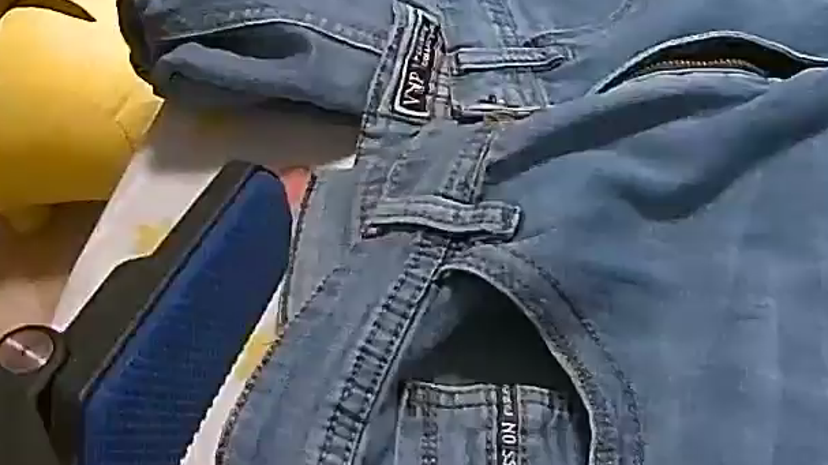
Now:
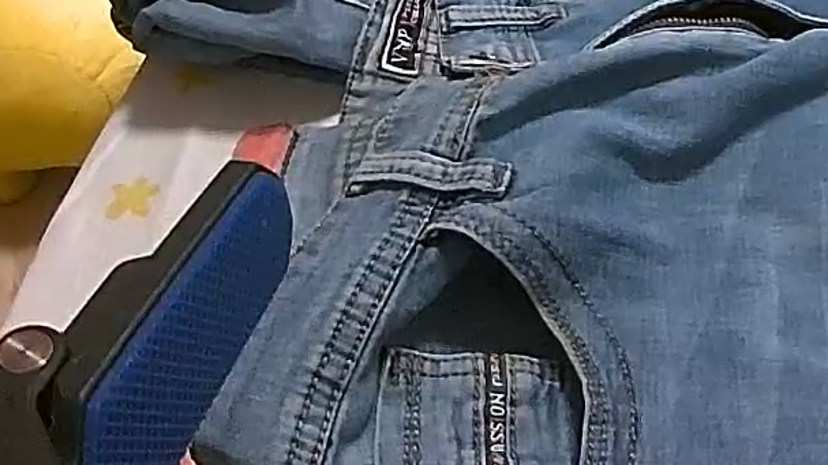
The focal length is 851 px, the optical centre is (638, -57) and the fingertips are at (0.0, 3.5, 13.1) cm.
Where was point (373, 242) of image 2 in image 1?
[389, 282]
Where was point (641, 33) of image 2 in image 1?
[643, 76]
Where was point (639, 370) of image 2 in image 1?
[644, 401]
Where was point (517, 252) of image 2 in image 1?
[526, 291]
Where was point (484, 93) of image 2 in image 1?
[494, 137]
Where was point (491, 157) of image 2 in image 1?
[501, 200]
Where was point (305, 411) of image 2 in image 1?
[328, 443]
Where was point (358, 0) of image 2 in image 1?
[370, 45]
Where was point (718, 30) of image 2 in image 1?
[718, 72]
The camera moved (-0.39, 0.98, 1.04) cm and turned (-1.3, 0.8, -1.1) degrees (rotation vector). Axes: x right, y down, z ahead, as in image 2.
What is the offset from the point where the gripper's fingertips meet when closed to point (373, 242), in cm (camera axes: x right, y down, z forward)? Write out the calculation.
In image 1: (389, 282)
Lens distortion: too large to triangulate
Depth by eye ≈ 22.0 cm
Right of the camera ≈ -7.4 cm
Down from the camera ≈ 8.4 cm
Offset = (right, down, depth) - fingertips = (-7.4, 8.4, 22.0) - (0.0, 3.5, 13.1) = (-7.4, 4.9, 8.9) cm
If I closed now, would that point be between the fingertips? no
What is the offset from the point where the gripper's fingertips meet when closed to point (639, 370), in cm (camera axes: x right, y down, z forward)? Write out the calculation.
In image 1: (644, 401)
Lens distortion: significant, but it mostly cancels in the depth
Without the rotation = (644, 401) rotated by (1.3, -0.8, 1.1) degrees = (624, 376)
Shift in x = 624 - 639 = -15 px
Pixels from centre = 624 - 638 = -14 px
Depth = (focal length · move right - pixels from centre · move ahead) / shift = (851 · (-0.39) - (-14) · 1.04) / (-15) = (-331.89 - (-14.56)) / (-15) = -317.33 / (-15) = 21.2 cm
Right of the camera ≈ 0.0 cm
Down from the camera ≈ 11.7 cm
Offset = (right, down, depth) - fingertips = (0.0, 11.7, 21.2) - (0.0, 3.5, 13.1) = (0.0, 8.2, 8.1) cm
If I closed now, would that point be between the fingertips? no
